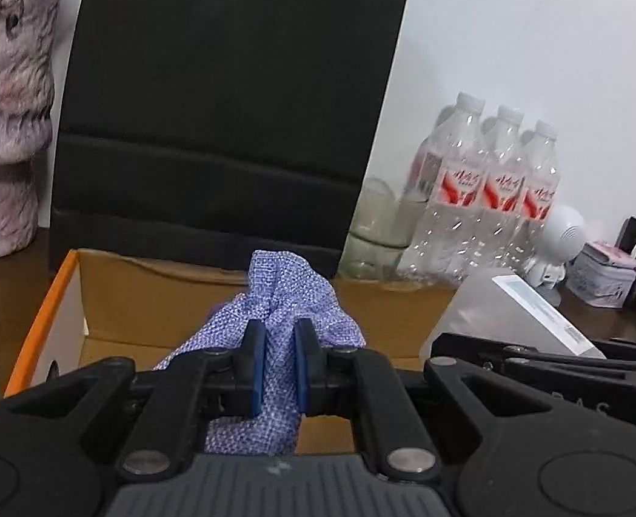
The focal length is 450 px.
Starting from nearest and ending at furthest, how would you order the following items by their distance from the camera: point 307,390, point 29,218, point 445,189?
point 307,390
point 29,218
point 445,189

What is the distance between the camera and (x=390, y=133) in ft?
1.63

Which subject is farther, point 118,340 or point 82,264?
point 118,340

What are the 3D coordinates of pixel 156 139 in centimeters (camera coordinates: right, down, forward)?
(-12.6, -9.2, 32.9)

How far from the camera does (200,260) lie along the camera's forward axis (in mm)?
377

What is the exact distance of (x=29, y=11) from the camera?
0.26 meters

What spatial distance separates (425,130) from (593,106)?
0.29 m

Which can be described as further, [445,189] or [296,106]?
[445,189]

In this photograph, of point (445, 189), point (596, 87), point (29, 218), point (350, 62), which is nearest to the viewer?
point (350, 62)

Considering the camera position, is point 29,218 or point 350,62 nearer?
point 350,62

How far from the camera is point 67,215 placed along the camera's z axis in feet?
1.08

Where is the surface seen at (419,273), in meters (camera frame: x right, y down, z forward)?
(0.121, 0.018, 0.533)

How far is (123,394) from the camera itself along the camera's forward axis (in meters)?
0.08

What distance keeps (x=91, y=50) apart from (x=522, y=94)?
1.611 feet

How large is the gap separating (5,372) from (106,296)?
0.297ft

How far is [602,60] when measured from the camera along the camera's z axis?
1.682 ft

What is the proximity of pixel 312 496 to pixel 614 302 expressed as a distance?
2.434 feet

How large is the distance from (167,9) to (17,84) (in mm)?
137

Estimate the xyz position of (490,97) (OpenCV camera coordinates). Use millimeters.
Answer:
(215, -191, 500)

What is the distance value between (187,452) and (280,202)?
0.32 m

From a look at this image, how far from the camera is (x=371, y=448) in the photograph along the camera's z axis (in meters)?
0.07

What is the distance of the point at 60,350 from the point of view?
0.22 metres

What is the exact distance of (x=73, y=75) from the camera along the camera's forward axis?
0.942ft
